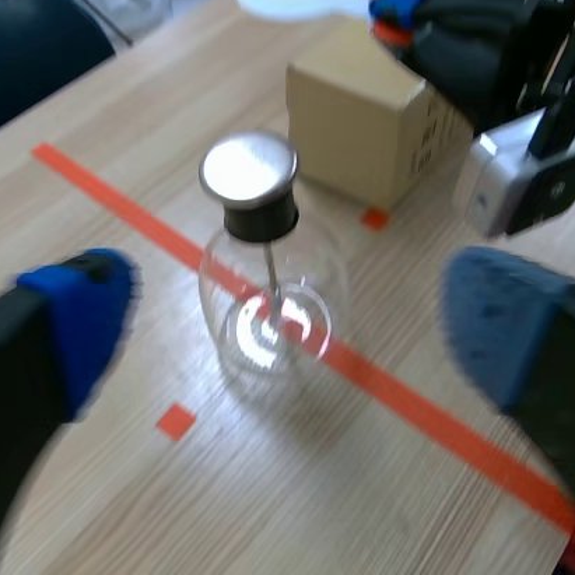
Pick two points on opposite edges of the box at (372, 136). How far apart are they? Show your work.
True size ~ 13.5 cm
Edges: (294, 60), (418, 180)
Size in the image = sqrt((418 - 294)**2 + (180 - 60)**2) = 173 px
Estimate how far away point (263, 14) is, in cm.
63.9
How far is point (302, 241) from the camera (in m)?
0.30
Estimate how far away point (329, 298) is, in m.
0.32
